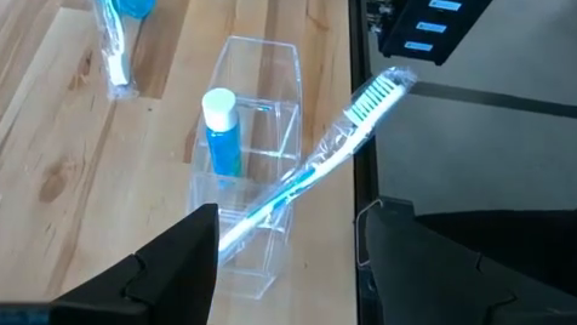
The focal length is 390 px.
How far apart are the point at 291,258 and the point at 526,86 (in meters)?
1.761

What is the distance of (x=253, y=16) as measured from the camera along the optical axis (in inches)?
17.65

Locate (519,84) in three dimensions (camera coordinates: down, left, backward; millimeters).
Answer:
(-328, -961, -1716)

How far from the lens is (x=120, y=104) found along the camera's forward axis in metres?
0.357

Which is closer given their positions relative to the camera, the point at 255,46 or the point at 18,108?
the point at 18,108

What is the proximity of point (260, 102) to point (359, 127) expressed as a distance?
0.185 metres

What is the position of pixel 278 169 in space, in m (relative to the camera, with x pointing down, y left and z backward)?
(0.006, 0.010, -0.357)

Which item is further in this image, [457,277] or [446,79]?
[446,79]

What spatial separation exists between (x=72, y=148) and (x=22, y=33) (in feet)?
0.508

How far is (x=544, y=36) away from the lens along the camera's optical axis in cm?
191.2

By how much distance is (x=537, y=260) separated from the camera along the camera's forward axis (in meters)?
0.646

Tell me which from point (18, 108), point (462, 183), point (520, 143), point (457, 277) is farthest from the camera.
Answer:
point (520, 143)

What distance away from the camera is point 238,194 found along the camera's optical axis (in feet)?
1.106

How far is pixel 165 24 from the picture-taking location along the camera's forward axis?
41.7 centimetres

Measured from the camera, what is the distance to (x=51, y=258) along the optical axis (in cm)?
28.1

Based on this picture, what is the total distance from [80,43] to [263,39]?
19.3 cm

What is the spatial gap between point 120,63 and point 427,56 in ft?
1.785

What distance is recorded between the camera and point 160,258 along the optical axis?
0.072m

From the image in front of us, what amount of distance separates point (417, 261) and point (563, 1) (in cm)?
257.4

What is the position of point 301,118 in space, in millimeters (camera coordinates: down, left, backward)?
(-44, -11, -389)

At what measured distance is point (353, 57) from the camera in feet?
1.458

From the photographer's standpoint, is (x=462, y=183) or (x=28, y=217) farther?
(x=462, y=183)

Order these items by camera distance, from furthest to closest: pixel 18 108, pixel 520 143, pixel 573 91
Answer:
pixel 573 91
pixel 520 143
pixel 18 108
